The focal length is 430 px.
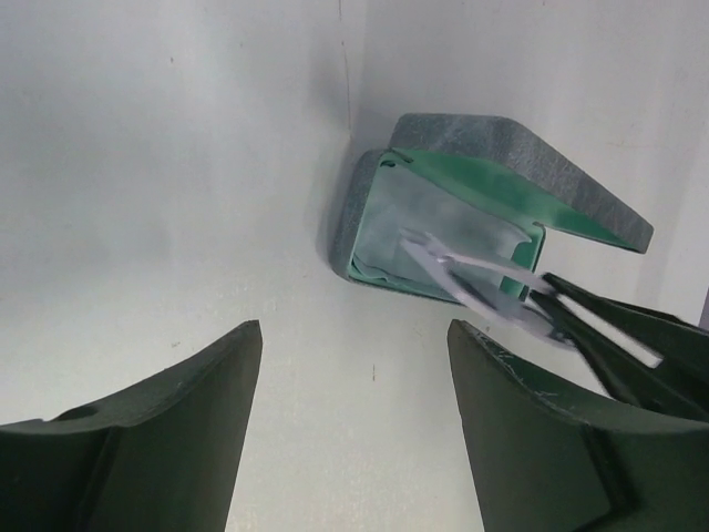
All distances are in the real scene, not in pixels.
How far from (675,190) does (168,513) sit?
561 millimetres

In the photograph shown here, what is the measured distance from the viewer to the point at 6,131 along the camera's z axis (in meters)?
0.136

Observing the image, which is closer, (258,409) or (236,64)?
(236,64)

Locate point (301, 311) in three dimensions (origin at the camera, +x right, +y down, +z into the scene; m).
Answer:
(-0.028, 0.021, 0.218)

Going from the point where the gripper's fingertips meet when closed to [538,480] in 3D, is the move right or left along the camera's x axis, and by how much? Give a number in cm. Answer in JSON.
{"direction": "right", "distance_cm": 3.4}

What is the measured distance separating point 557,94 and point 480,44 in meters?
0.089

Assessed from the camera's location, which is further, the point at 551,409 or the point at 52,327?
the point at 52,327

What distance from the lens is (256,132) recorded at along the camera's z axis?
18.3 cm

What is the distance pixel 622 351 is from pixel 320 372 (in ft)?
0.493

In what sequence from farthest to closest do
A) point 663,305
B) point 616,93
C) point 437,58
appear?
point 663,305
point 616,93
point 437,58

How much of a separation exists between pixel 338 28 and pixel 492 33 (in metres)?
0.108

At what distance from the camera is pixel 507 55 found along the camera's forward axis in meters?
0.263

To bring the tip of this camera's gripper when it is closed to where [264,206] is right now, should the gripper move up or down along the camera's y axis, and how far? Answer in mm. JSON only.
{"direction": "up", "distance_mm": 46}

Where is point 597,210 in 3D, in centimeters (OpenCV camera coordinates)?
(11.3, -2.8, 20.3)

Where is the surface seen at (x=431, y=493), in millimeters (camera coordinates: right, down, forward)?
(55, 170, 325)

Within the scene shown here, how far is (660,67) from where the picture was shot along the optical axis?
0.382 m

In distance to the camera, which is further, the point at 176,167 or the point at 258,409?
the point at 258,409

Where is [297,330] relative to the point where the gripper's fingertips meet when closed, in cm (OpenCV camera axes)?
(-2.9, 1.3, 6.9)

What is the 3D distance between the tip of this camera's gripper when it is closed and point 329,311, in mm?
80

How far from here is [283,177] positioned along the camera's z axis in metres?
0.195

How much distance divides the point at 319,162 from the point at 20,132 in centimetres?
11.2

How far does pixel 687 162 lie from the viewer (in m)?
0.470

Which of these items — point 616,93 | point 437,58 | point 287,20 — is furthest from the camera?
point 616,93

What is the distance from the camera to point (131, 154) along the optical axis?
0.517 ft

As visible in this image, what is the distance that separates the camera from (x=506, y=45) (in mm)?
260

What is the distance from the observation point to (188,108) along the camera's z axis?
165mm

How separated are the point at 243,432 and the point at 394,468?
7.67 inches
